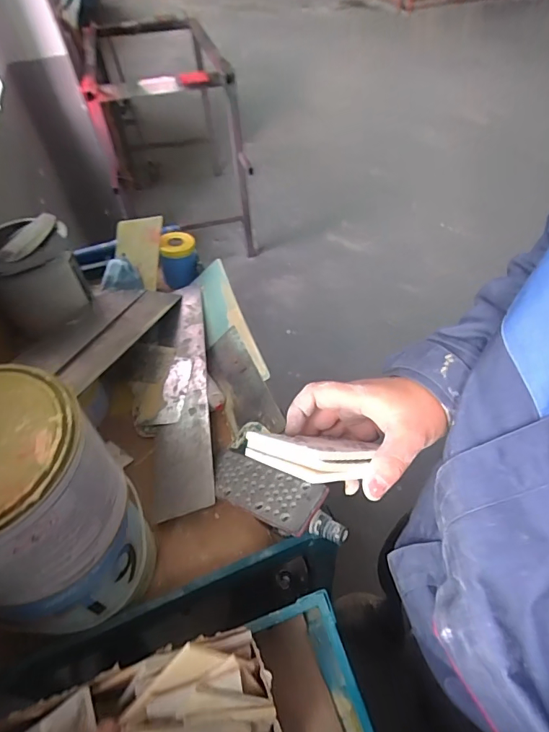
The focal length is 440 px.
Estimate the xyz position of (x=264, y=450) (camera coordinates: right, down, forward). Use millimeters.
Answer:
(-7, 62, 320)

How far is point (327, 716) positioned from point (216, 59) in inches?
76.07

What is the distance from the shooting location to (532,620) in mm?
245

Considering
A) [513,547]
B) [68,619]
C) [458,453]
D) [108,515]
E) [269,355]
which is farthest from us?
[269,355]

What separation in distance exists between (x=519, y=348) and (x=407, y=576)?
0.233m

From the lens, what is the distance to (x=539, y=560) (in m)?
0.248

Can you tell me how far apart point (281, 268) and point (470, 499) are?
5.926 ft

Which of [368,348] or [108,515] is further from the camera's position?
[368,348]

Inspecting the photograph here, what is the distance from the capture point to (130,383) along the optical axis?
28.82 inches

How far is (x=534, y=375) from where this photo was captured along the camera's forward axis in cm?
26.5

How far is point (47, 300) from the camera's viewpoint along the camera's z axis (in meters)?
0.772

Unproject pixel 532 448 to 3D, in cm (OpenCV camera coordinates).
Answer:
(15.6, 5.0, 25.9)

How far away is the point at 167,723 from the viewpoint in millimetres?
342

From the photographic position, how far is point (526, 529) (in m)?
0.254

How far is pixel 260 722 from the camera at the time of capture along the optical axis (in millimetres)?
362

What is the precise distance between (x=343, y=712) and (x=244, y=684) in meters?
0.161

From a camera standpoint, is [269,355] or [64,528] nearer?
[64,528]

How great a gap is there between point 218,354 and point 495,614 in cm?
58.4

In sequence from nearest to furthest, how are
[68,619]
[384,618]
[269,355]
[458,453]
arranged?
[458,453] < [68,619] < [384,618] < [269,355]

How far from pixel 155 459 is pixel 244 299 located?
1283 millimetres

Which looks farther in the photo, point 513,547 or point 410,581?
point 410,581

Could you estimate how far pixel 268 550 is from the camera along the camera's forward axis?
0.520 metres

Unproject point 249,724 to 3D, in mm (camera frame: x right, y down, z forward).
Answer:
(-20, 291, 355)
